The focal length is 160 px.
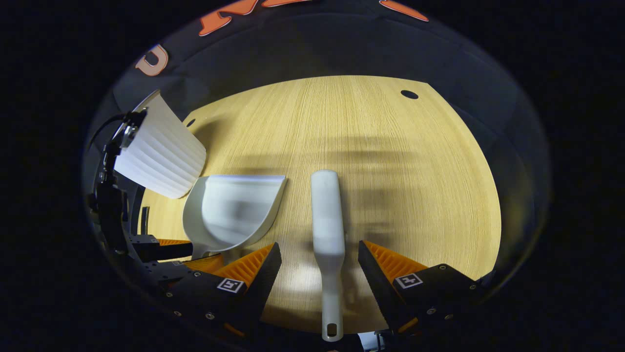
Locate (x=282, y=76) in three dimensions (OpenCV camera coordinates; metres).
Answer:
(-0.076, -0.386, 0.359)

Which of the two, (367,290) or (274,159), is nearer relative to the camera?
(367,290)

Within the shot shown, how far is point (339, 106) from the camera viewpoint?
26.8 cm

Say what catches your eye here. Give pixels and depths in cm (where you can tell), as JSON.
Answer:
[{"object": "broom", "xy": [327, 230]}, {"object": "wooden desktop", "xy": [390, 161], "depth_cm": 19.9}]

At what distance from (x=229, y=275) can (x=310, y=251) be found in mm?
106

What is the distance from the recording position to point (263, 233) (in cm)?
18.5

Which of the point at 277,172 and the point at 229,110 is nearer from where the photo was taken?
the point at 277,172

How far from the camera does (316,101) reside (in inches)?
11.30

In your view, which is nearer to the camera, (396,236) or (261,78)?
(396,236)

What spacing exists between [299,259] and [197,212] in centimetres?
18.4

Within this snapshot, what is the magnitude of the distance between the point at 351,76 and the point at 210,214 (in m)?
0.503

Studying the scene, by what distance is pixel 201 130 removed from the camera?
14.11 inches

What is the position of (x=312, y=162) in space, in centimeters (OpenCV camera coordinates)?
(0.7, -4.6, 22.2)

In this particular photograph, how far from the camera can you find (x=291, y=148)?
0.791 feet

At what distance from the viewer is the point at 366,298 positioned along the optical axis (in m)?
0.134

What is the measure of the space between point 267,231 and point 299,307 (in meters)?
0.119

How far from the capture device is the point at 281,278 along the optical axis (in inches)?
6.48

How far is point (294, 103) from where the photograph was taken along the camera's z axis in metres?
0.299
